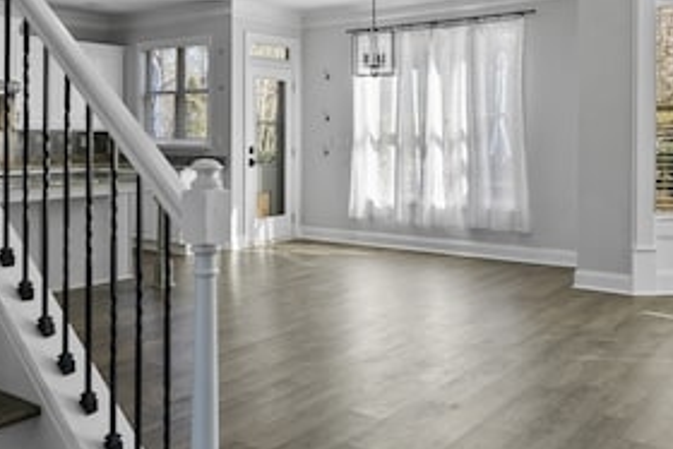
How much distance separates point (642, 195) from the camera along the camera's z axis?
5.74m

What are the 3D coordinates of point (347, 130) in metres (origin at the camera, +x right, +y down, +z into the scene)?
(0.11, -1.08, 8.37)

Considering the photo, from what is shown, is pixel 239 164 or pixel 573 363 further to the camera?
pixel 239 164

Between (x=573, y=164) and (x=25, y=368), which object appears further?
(x=573, y=164)

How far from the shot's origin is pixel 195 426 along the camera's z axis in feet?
5.07

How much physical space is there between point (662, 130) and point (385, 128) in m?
2.92

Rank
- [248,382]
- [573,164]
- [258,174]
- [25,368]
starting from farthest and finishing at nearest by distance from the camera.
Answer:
[258,174]
[573,164]
[248,382]
[25,368]

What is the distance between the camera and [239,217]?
806 centimetres

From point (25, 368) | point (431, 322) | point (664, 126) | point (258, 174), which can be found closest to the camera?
point (25, 368)

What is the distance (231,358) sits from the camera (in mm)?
3957

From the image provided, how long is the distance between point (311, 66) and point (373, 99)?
3.35 feet

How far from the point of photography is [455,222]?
24.9 ft

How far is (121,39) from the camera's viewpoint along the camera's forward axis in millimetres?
8883

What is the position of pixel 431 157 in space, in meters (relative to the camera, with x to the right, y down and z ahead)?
(0.96, -0.71, 7.67)

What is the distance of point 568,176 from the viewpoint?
7.02m

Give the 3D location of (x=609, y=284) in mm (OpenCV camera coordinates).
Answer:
(2051, 421, 5920)

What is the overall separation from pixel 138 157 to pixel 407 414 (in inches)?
79.8

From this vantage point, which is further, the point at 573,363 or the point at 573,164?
the point at 573,164

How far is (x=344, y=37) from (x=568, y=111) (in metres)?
2.64

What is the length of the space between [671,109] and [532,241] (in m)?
1.93

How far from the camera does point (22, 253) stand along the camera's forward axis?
1.90 m

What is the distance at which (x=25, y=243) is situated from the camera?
1.85 m

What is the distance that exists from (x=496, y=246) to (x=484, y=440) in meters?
4.58
